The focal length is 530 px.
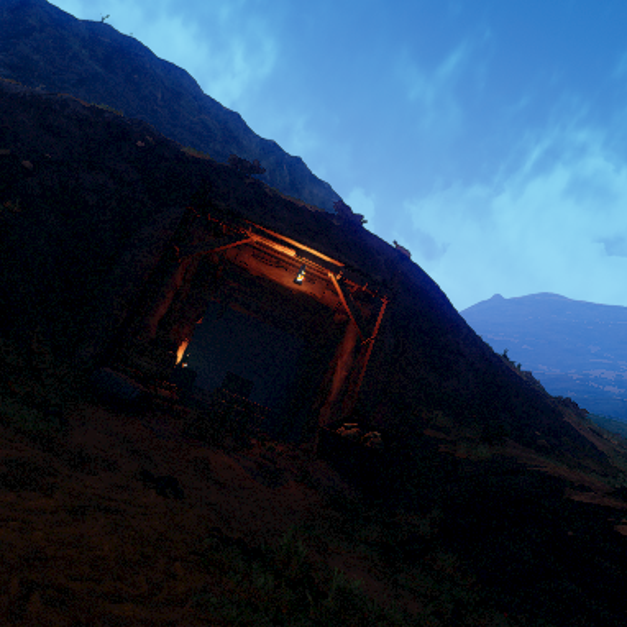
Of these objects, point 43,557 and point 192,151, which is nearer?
point 43,557

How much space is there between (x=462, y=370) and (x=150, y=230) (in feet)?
30.5

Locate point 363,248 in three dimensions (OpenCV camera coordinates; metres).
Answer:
(1.56, -1.97, 17.59)

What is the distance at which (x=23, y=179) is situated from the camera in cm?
1313

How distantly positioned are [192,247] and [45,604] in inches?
383

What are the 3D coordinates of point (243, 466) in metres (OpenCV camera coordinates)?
(-1.27, 2.78, 9.11)

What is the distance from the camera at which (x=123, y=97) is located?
37.8 m

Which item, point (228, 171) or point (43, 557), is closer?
point (43, 557)

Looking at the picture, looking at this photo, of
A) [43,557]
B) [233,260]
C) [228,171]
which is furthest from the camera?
[228,171]

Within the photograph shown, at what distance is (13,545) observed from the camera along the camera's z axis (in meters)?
3.10

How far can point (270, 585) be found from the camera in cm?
396

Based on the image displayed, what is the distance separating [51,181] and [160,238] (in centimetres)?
311

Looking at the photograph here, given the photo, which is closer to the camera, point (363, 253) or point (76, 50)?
point (363, 253)

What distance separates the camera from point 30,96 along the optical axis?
57.3ft

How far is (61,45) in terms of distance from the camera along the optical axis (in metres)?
37.9

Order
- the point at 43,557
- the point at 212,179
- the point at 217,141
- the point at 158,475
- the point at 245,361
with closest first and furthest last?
the point at 43,557 → the point at 158,475 → the point at 212,179 → the point at 245,361 → the point at 217,141

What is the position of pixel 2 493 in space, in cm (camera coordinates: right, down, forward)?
(-246, 142, 386)

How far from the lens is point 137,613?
9.43 ft

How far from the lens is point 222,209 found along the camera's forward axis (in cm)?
1169

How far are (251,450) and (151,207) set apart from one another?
25.7 feet

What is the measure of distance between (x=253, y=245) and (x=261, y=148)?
118 ft

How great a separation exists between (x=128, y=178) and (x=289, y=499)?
10632 millimetres

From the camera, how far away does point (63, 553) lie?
3234mm
